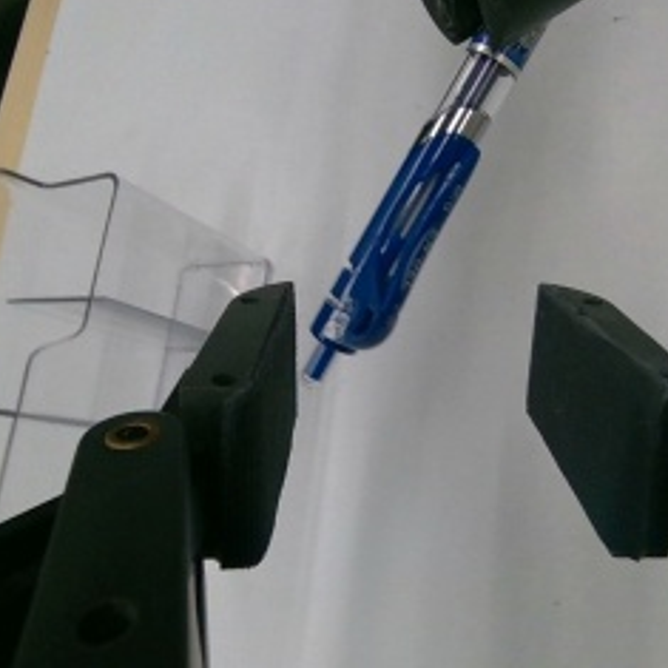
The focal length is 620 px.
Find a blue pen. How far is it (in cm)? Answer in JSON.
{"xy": [356, 319], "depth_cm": 12.8}
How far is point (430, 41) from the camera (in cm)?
26.6
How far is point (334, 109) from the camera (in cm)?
28.5
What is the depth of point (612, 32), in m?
0.226
